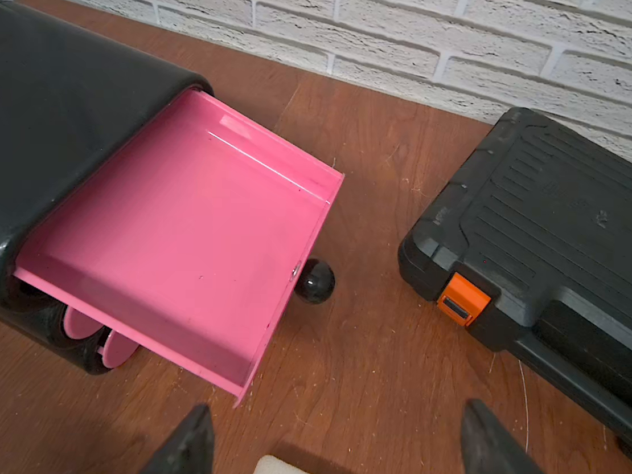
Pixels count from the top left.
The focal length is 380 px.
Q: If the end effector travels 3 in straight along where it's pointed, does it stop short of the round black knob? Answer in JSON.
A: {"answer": true}
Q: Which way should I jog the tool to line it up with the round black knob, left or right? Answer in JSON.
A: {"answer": "left"}
